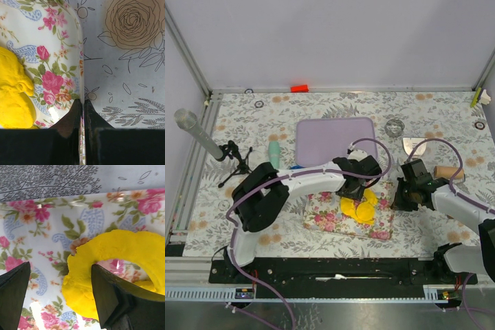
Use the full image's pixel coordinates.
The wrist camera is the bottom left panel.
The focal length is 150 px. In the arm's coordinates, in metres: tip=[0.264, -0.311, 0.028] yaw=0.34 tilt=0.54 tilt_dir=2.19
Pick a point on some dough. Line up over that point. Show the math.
Dough: at (134, 256)
Going straight down, the gripper lands at: (61, 262)
Gap right in the image ≈ 0.069 m
Gap up in the image ≈ 0.018 m
Image right, in the arm's axes = (cos(yaw), sin(yaw)) = (cos(0.34), sin(0.34)) = (0.943, 0.333)
Image up, in the arm's axes = (-sin(yaw), cos(yaw)) = (-0.333, 0.943)
Move = gap right × image right + gap up × image up = 0.069 × (0.943, 0.333) + 0.018 × (-0.333, 0.943) = (0.059, 0.040) m
Target = tip + move = (0.264, -0.311) + (0.059, 0.040) = (0.323, -0.271) m
Length of the move = √(0.059² + 0.040²) = 0.071 m
Lined up before the move (within 0.02 m)? 0.071 ≥ 0.02, so no
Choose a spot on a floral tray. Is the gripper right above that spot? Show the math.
Floral tray: at (18, 230)
Going straight down, the gripper lands at: (61, 262)
Gap right in the image ≈ -0.047 m
Gap up in the image ≈ 0.033 m
Image right, in the arm's axes = (cos(yaw), sin(yaw)) = (cos(0.34), sin(0.34)) = (0.943, 0.333)
Image up, in the arm's axes = (-sin(yaw), cos(yaw)) = (-0.333, 0.943)
Move = gap right × image right + gap up × image up = -0.047 × (0.943, 0.333) + 0.033 × (-0.333, 0.943) = (-0.055, 0.015) m
Target = tip + move = (0.264, -0.311) + (-0.055, 0.015) = (0.209, -0.296) m
Length of the move = √((-0.055)² + 0.015²) = 0.057 m
Lined up (within 0.02 m)? 0.057 ≥ 0.02, so no
